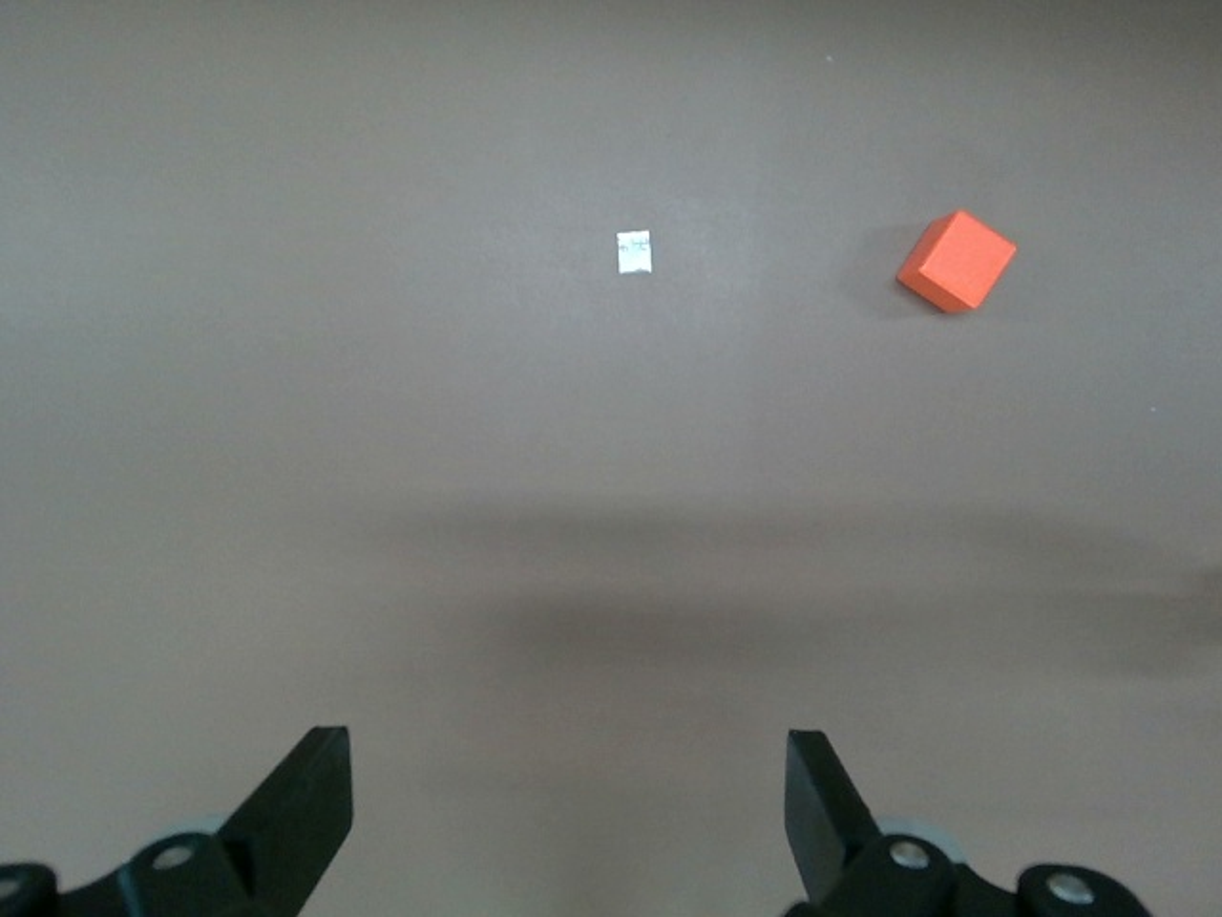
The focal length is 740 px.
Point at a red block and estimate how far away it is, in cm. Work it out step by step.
Location: (961, 256)
Opposite edges: (920, 238), (992, 286)
Size in pixels = sqrt((992 - 920)**2 + (286 - 238)**2) = 87 px
Actual size ~ 6.0 cm
Depth = focal length * actual size / size in pixels = 740 * 6.0 / 87 = 51.0 cm
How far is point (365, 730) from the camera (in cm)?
62.0
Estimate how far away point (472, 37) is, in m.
0.54
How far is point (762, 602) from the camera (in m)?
0.59
